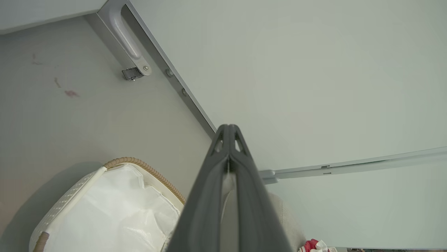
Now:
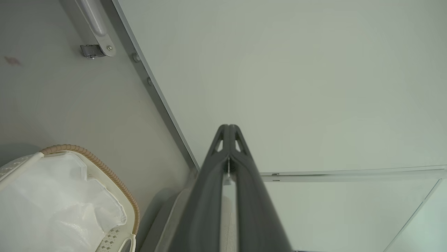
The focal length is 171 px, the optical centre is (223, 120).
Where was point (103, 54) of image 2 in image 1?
[141, 75]
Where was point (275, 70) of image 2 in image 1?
[307, 54]
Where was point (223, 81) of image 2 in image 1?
[253, 77]
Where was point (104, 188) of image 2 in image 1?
[160, 194]
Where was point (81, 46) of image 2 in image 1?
[122, 71]
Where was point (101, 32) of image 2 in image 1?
[136, 55]
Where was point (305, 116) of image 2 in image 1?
[350, 98]
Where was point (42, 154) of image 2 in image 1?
[105, 168]
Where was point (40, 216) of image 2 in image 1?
[110, 223]
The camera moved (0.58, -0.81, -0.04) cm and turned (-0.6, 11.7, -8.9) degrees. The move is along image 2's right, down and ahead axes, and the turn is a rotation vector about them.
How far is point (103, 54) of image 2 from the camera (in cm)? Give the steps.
In image 1: (141, 75)
Lens distortion: small
With the camera's turn undone = (141, 75) rotated by (0.6, -11.7, 8.9) degrees = (102, 50)
Disparity in y = 50 − 54 = -4 px, too small to triangulate
Estimated depth ≈ 47.8 cm
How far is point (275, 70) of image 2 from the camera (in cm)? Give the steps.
In image 1: (307, 54)
Lens distortion: small
With the camera's turn undone = (307, 54) rotated by (0.6, -11.7, 8.9) degrees = (276, 67)
Disparity in y = 67 − 70 = -3 px, too small to triangulate
Estimated depth ≈ 55.3 cm
